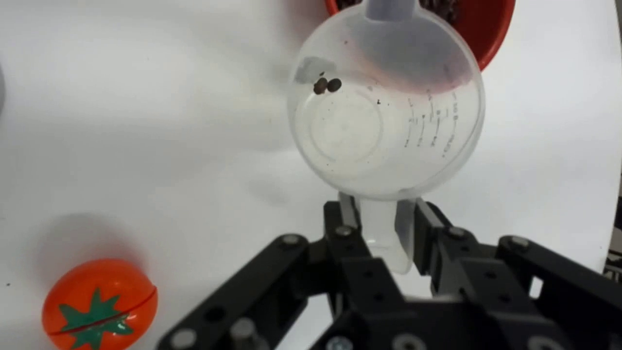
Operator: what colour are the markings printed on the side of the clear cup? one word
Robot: black
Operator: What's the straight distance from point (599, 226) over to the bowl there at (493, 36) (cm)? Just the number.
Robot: 32.9
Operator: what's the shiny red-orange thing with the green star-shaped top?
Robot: a toy tomato
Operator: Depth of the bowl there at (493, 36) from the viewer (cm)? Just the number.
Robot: 26.2
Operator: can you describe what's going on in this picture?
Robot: a black robotic gripper is holding a clear plastic measuring cup by its handle over a white surface, with a couple of small dark bits inside the cup. a red container is partly visible behind it at the top, and a toy tomato sits at the lower left.
